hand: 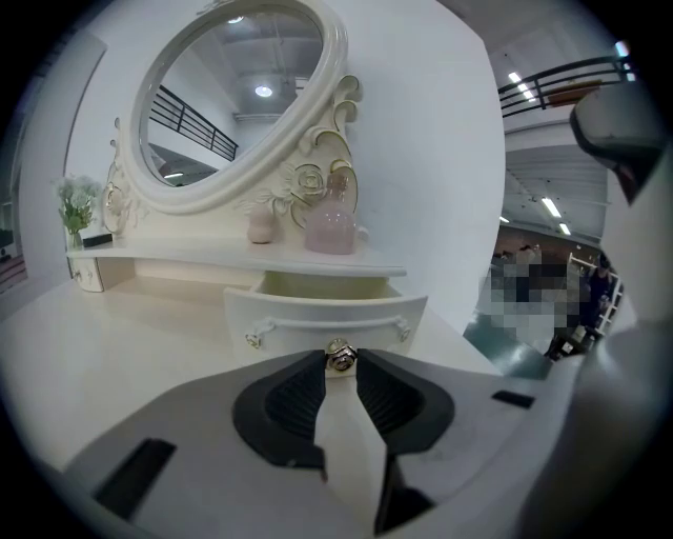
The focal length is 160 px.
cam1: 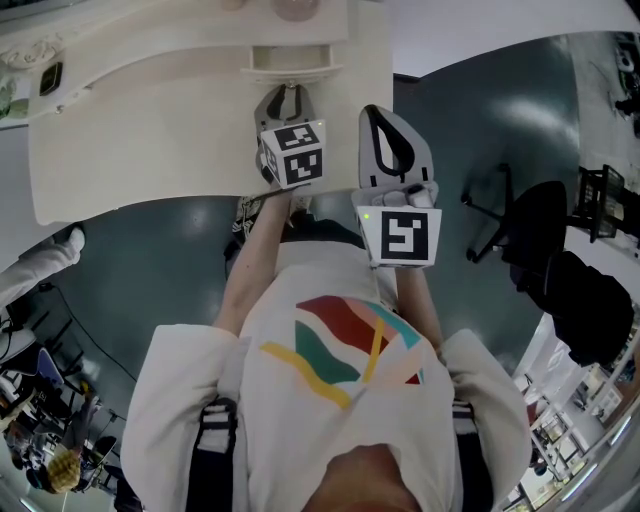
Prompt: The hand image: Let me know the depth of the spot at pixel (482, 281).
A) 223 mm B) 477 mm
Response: B)

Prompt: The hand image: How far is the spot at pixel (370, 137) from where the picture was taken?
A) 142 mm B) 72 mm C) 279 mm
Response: C)

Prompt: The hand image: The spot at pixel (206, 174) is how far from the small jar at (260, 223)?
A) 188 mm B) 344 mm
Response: A)

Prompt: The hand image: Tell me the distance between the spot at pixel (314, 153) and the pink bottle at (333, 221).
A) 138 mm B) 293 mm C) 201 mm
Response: A)

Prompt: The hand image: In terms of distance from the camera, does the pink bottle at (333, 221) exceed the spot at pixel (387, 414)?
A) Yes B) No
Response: A)

